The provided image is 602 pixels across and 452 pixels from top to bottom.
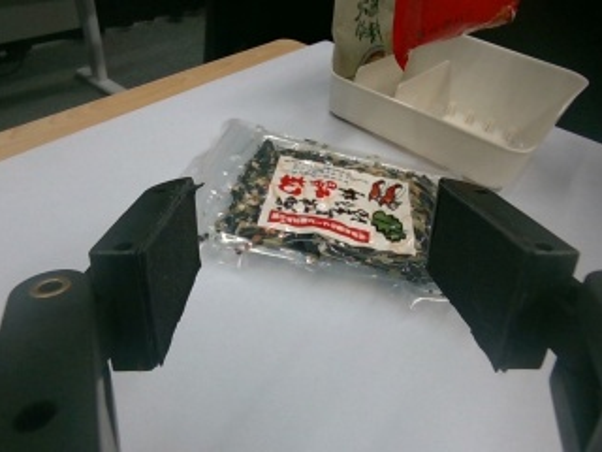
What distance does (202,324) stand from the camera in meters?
0.252

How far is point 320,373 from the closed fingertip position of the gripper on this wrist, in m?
0.162

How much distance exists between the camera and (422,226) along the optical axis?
33.0 cm

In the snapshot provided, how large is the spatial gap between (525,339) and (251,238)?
228 mm

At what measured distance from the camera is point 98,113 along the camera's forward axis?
17.04 inches

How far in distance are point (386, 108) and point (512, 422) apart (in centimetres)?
29.9

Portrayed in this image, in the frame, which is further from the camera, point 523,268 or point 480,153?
point 480,153

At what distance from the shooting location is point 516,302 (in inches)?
3.09

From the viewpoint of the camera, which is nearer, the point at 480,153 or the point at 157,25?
the point at 480,153

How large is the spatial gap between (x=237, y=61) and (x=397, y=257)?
1.431ft

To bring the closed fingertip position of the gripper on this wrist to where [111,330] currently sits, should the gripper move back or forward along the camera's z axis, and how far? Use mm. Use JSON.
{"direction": "back", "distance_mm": 32}

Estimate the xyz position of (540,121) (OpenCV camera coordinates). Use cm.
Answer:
(26.2, -11.4, 45.0)

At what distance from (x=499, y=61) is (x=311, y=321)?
37.7 cm

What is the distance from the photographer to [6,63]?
177.8 cm

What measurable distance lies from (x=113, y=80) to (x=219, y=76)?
1541mm

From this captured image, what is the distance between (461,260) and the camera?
0.096 metres

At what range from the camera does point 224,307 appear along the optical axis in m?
0.264

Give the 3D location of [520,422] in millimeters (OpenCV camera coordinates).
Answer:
(127, 114, 238)

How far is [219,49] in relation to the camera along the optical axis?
4.942 feet

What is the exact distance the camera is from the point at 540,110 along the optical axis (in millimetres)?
453

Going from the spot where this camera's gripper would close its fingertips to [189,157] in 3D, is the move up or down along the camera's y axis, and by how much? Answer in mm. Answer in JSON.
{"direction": "up", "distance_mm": 59}

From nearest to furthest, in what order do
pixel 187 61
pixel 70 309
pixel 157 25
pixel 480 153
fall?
pixel 70 309
pixel 480 153
pixel 187 61
pixel 157 25

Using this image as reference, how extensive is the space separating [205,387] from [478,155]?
316mm

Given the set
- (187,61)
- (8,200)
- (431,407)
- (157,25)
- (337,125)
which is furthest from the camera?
(157,25)

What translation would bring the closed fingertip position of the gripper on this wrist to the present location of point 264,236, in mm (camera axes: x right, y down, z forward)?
(-28, 12, 189)

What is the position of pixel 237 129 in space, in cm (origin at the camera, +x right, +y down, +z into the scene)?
(-6.3, -9.7, 40.7)

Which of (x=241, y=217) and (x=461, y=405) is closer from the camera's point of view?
(x=461, y=405)
